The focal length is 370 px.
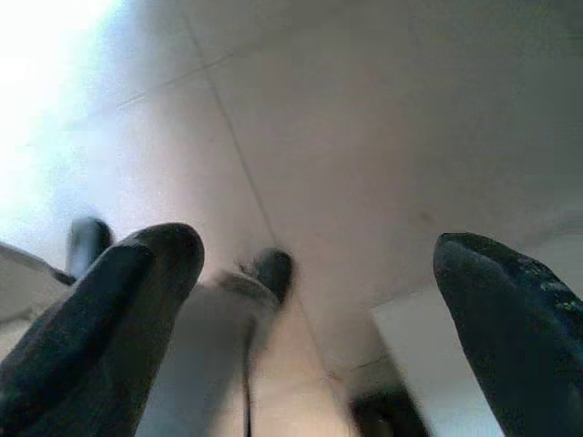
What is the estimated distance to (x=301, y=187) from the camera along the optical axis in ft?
2.004

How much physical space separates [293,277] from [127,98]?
1.342 ft

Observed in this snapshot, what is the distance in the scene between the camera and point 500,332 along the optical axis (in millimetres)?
73

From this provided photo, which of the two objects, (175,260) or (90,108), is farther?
(90,108)

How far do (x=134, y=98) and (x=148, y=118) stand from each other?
0.041 metres

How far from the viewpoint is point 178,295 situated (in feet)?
0.289

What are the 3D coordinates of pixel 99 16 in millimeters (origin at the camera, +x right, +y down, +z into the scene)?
(-320, -329, 612)

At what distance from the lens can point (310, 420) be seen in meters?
0.643

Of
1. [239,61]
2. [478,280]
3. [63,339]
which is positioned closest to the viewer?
[63,339]

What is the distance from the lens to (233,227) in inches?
24.47

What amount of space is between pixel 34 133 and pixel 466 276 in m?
0.739

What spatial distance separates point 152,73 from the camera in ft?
2.006

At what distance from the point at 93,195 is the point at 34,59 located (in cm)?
24.9

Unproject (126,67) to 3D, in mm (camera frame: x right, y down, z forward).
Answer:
(-276, -245, 613)

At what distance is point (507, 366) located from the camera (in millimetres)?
71

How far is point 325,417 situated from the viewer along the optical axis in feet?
2.103

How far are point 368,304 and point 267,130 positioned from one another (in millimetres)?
337

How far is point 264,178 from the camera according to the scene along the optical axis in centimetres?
61.2

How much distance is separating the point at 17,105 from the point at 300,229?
1.722ft

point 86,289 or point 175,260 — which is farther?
point 175,260

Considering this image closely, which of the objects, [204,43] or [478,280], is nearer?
[478,280]

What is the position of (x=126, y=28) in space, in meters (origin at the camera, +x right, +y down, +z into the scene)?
(-0.275, -0.309, 0.611)

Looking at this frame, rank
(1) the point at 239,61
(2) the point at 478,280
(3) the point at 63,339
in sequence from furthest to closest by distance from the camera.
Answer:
(1) the point at 239,61
(2) the point at 478,280
(3) the point at 63,339
